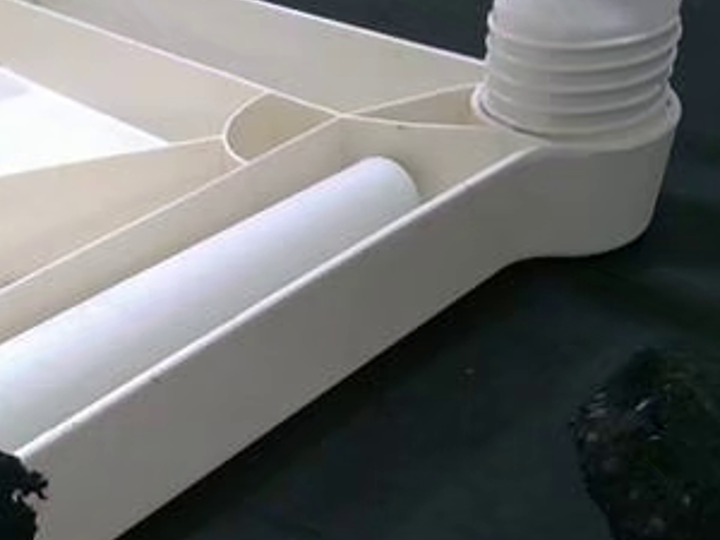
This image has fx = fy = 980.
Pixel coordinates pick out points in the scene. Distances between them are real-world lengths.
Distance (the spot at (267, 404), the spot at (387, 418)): 0.026 meters
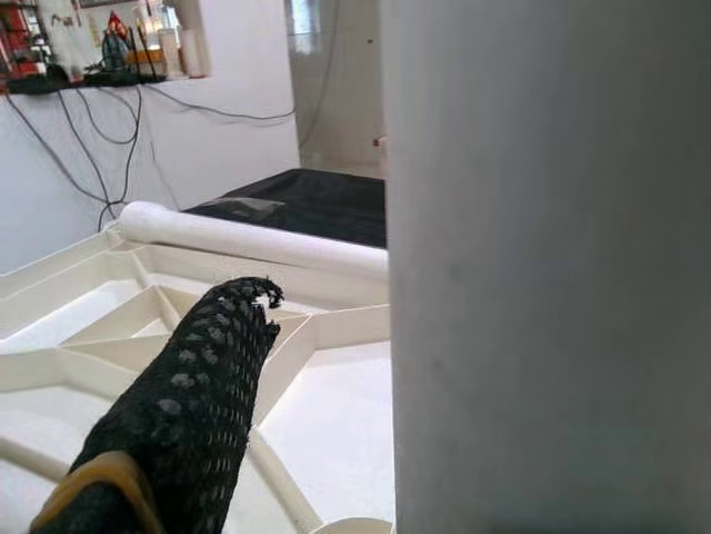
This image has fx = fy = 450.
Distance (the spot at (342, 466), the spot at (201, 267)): 0.252 meters
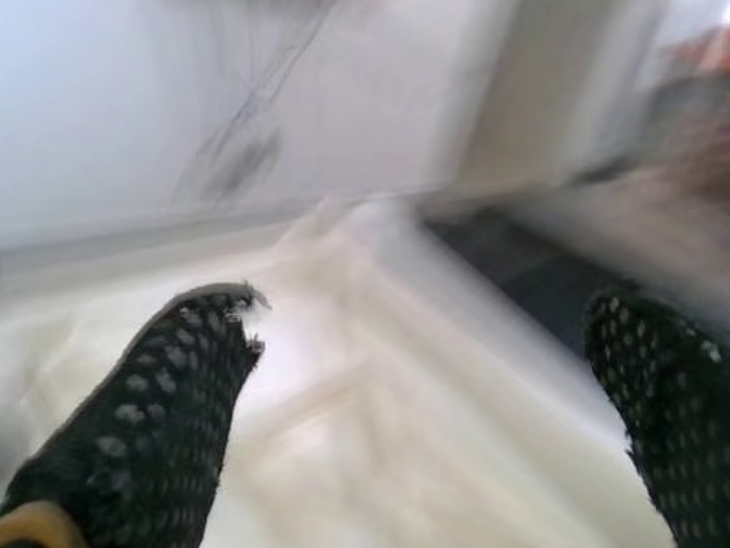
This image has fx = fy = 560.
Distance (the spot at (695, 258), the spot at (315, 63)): 0.684 meters
